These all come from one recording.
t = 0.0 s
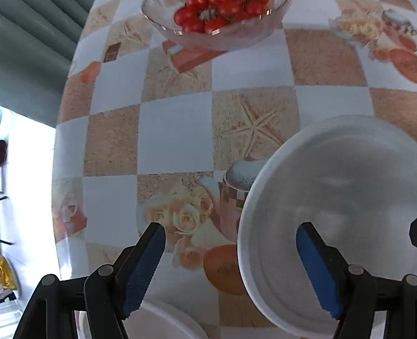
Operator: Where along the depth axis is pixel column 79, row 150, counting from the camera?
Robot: 187 millimetres
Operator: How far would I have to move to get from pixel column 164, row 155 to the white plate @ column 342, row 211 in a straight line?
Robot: 134 millimetres
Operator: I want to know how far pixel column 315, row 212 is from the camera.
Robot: 128 millimetres
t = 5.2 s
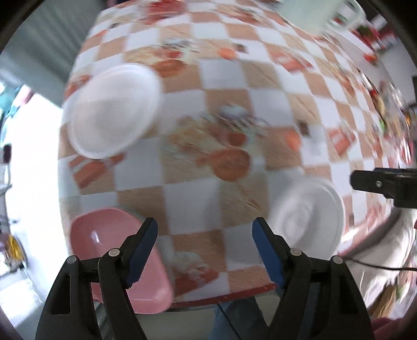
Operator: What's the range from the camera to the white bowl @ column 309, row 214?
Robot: 197 millimetres
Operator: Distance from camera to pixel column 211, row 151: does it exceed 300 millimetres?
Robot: No
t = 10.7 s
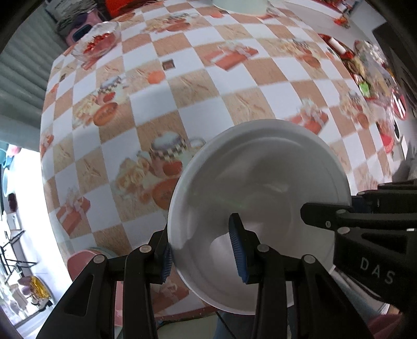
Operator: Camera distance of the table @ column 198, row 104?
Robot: 209 millimetres
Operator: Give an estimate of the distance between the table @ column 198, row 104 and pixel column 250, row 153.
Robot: 143 millimetres
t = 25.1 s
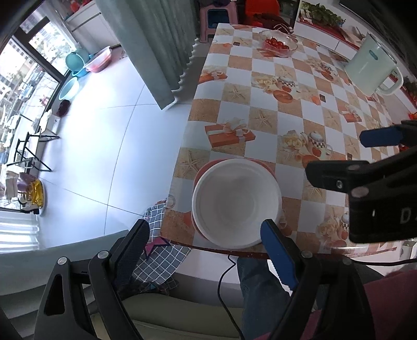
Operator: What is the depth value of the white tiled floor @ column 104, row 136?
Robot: 1018 millimetres
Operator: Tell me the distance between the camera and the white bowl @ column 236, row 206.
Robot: 265 millimetres
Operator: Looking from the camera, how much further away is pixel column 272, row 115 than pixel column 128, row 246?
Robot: 229 millimetres
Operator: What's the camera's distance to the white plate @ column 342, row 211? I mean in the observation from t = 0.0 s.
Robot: 124 millimetres
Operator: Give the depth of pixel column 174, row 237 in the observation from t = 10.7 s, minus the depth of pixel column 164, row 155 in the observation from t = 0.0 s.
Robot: -79 millimetres
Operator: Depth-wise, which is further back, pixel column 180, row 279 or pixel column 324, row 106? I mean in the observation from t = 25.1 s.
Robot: Pixel column 180, row 279
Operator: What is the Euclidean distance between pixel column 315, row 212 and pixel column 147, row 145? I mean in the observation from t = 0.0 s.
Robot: 133 millimetres
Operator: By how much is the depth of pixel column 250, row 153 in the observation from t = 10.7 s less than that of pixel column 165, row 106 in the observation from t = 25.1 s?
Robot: 864 millimetres
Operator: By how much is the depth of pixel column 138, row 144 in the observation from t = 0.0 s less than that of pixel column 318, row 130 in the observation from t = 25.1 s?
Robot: 125 millimetres
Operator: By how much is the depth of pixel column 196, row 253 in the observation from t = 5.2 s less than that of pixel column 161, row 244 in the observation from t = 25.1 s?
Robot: 561 millimetres
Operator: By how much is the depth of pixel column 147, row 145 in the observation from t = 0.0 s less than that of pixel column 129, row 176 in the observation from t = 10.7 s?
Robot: 37 millimetres
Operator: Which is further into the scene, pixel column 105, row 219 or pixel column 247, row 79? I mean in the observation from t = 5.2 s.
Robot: Pixel column 247, row 79
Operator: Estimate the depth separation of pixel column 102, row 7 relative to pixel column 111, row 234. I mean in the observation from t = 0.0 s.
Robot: 50 millimetres
